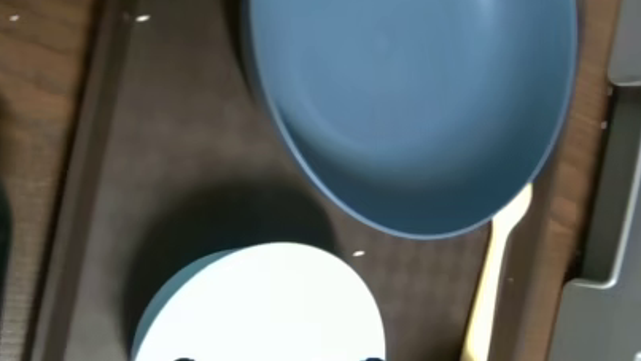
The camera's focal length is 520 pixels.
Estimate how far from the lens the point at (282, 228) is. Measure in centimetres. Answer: roughly 26.6cm
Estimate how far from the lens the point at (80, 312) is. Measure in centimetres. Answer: roughly 21.3cm
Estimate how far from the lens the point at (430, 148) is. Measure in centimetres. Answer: roughly 31.0cm
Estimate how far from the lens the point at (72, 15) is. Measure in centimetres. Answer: roughly 20.9cm
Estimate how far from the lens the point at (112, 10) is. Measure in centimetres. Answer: roughly 21.6cm
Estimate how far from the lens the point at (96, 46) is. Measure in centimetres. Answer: roughly 21.4cm
